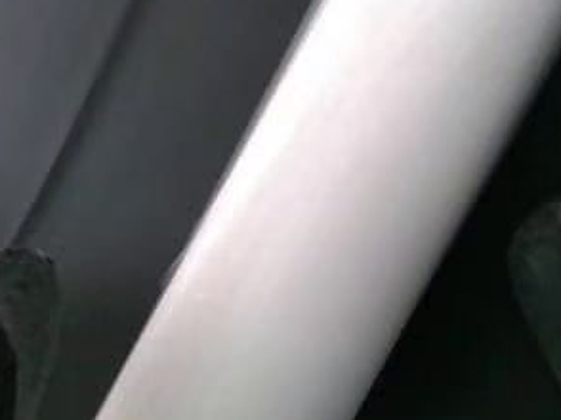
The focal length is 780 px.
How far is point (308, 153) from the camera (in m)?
0.103
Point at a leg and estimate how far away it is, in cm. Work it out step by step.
Location: (386, 153)
Edge pixels: (259, 114), (458, 224)
Span in the image = √((458 - 259)² + (224 - 114)²) = 227 px
Physical span ≈ 3.1 cm
Depth = focal length × physical span / span in the image = 780 × 3.1 / 227 = 10.7 cm
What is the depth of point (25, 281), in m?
0.089
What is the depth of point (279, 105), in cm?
10.9
